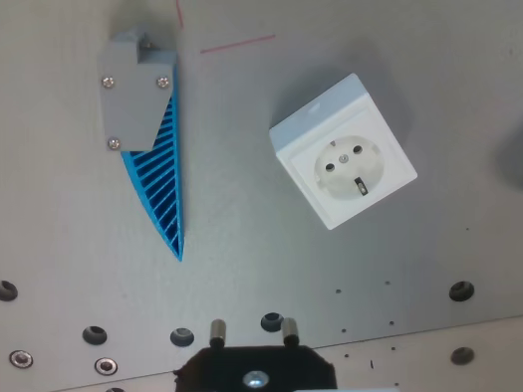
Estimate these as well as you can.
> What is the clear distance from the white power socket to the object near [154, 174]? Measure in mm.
55 millimetres
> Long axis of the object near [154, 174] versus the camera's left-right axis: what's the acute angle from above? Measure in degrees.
89 degrees
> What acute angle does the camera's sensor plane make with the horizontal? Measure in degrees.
24 degrees
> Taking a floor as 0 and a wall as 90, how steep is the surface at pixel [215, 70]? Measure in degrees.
0 degrees
